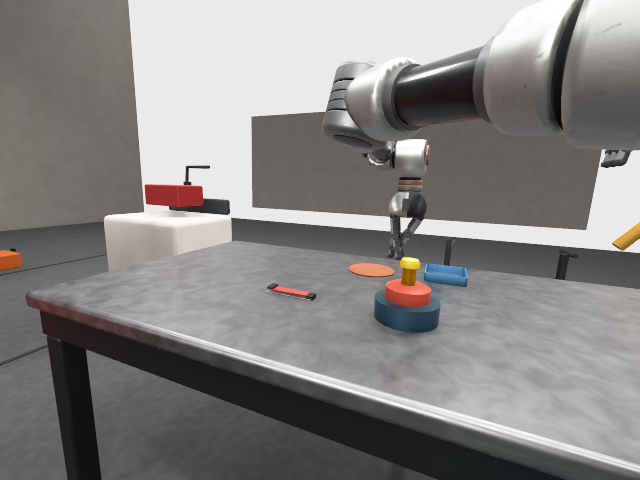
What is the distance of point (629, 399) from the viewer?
1.591 feet

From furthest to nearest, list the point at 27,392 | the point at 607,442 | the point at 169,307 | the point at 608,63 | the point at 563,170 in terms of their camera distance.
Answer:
the point at 563,170 → the point at 27,392 → the point at 169,307 → the point at 607,442 → the point at 608,63

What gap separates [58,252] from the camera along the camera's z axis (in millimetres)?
4509

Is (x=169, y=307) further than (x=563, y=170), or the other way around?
(x=563, y=170)

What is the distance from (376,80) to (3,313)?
3.52 meters

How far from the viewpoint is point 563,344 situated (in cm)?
65.4

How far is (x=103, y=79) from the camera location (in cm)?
755.4

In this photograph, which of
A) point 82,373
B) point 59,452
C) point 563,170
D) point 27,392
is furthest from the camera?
point 563,170

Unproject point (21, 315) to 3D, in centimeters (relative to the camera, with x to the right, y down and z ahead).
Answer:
(-244.6, 61.9, 244.2)

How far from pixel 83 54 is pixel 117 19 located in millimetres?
1487

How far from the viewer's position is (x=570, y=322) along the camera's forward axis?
2.513 ft

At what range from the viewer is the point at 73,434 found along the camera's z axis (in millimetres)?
934

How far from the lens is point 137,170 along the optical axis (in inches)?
339.28

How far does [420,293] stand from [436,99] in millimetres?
503

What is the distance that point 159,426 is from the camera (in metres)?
1.39

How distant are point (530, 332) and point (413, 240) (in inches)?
236.06

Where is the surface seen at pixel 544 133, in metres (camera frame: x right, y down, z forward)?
(0.173, -0.082, 0.230)

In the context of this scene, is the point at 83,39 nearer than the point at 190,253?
No

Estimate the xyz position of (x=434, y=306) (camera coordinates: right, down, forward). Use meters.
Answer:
(0.273, 0.159, 0.711)

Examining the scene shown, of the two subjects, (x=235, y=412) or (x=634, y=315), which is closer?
(x=634, y=315)

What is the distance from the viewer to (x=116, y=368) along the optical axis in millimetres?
1799

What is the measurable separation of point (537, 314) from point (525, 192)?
1096.3cm

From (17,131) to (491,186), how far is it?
41.573 ft
